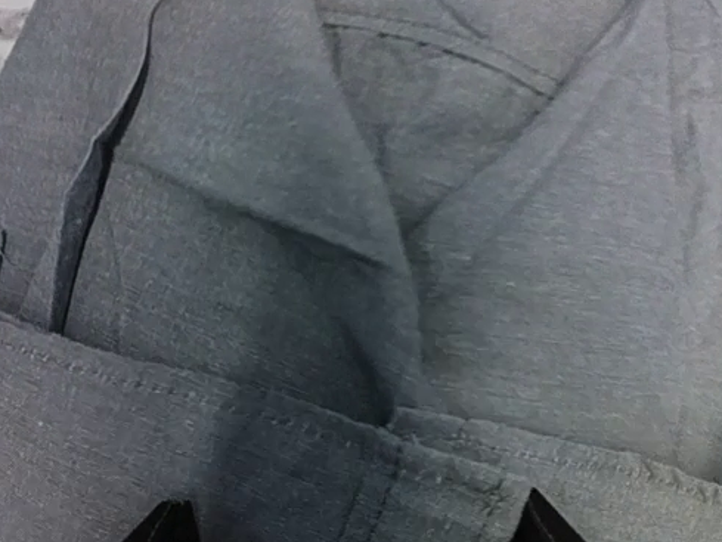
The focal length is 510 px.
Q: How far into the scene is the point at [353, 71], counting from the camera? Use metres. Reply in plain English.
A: From the viewpoint of this photo, the point at [353, 71] is 0.135 metres away.
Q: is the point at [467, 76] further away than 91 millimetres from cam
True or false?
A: True
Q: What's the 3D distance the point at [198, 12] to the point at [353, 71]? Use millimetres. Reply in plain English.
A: A straight line from the point at [198, 12] to the point at [353, 71] would be 52 millimetres long.
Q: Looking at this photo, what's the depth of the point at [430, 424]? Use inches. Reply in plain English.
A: In this image, the depth of the point at [430, 424] is roughly 4.1 inches.
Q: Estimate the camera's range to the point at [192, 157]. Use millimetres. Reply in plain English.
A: The camera is separated from the point at [192, 157] by 126 millimetres.
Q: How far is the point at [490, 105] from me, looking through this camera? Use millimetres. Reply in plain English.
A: Relative to the camera, the point at [490, 105] sits at a depth of 136 millimetres.
